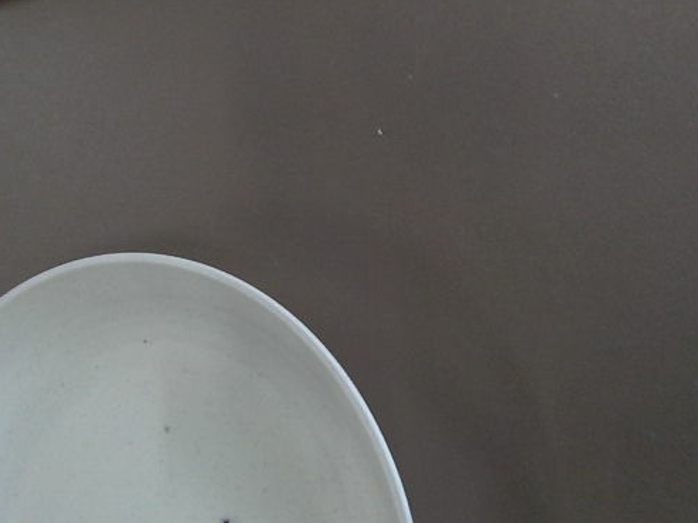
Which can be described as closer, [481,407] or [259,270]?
[481,407]

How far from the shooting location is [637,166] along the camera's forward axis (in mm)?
184

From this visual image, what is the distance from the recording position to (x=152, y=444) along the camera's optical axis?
0.726ft

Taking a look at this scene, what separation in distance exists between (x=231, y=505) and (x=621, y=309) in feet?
0.43

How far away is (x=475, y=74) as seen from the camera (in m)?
0.21

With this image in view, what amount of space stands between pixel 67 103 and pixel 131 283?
10.1cm

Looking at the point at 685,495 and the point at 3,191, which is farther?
the point at 3,191

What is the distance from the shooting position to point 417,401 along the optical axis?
195 mm

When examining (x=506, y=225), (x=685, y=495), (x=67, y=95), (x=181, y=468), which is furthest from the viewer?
(x=67, y=95)

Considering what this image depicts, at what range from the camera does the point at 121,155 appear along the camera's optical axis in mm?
253

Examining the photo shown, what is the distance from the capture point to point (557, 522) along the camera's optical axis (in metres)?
0.18

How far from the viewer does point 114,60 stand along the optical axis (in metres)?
0.26

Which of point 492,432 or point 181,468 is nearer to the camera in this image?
point 492,432

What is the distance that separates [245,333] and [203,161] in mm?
73

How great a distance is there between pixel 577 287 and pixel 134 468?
0.16 meters

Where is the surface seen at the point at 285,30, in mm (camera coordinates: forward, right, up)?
(234, -23, 82)

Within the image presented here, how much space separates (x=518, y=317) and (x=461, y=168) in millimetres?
49

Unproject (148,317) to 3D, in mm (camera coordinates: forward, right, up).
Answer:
(221, -67, -19)

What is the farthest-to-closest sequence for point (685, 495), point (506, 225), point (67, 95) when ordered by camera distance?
point (67, 95)
point (506, 225)
point (685, 495)

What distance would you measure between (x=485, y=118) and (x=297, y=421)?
0.358ft

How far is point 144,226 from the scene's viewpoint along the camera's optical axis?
24.3 cm

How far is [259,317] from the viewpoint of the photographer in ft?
0.62

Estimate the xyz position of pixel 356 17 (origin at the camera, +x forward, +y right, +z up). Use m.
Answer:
(0.225, 0.002, 0.083)
